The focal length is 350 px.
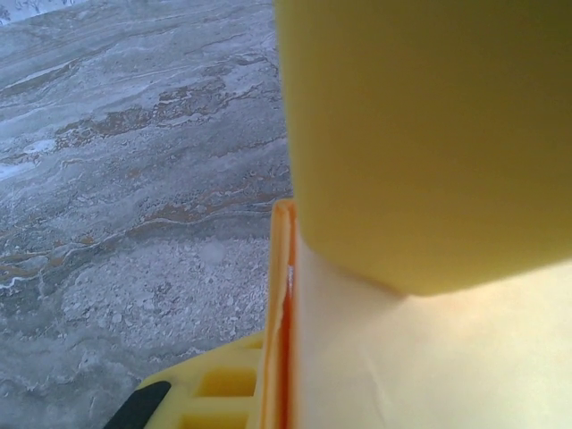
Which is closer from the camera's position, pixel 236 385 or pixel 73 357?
pixel 236 385

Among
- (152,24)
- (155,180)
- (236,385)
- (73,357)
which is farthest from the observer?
(152,24)

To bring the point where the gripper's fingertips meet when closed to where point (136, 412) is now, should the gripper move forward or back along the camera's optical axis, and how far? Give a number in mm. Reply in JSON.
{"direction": "back", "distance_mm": 39}

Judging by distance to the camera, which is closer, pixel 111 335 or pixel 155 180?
pixel 111 335

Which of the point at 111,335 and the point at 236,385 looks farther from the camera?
the point at 111,335

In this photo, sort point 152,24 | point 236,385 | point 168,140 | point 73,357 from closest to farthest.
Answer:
point 236,385
point 73,357
point 168,140
point 152,24

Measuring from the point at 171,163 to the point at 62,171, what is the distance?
0.198 feet

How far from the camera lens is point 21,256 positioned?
0.521ft

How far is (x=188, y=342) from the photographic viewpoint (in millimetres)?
136

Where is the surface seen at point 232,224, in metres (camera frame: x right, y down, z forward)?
(-0.029, 0.005, 0.176)

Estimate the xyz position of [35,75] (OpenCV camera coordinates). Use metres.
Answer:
(-0.193, -0.106, 0.263)

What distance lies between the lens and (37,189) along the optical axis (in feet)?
0.612

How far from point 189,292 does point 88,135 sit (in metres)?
0.136

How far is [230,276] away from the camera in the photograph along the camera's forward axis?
0.513ft

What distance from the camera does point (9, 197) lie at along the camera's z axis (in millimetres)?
182

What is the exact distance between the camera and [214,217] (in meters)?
0.178

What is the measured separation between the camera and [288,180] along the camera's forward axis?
7.79 inches

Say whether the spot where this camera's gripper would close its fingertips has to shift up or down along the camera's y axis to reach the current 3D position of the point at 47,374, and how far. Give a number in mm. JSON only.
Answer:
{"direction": "down", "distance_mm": 23}

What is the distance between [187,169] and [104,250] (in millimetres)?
64

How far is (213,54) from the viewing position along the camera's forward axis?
29.5cm

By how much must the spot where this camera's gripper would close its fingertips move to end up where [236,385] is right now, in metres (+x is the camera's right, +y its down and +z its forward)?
(-0.012, 0.000, -0.022)

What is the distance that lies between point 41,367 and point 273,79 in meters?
0.230

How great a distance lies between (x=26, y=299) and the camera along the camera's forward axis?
0.477 feet

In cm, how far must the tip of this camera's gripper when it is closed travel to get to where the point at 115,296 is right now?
9.3

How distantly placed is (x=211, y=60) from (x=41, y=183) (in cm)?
16.4

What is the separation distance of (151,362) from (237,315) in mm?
36

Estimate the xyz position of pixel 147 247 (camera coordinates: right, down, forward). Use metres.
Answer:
(-0.067, 0.015, 0.165)
